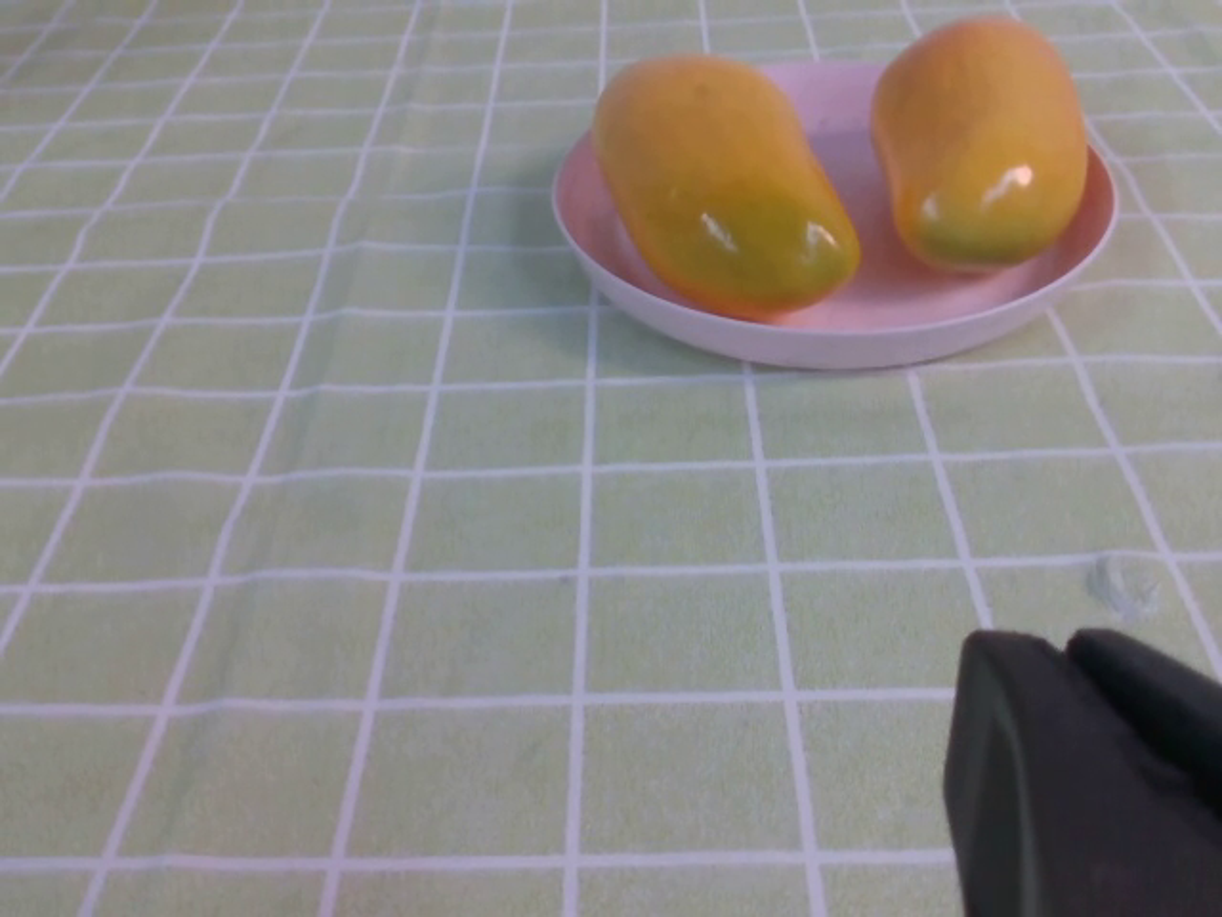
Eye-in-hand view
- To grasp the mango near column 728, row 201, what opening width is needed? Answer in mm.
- 62 mm
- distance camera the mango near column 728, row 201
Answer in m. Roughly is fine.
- 0.34 m
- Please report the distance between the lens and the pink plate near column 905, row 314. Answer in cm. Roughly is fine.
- 37 cm
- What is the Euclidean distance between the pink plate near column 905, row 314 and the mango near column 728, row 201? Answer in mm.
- 73 mm
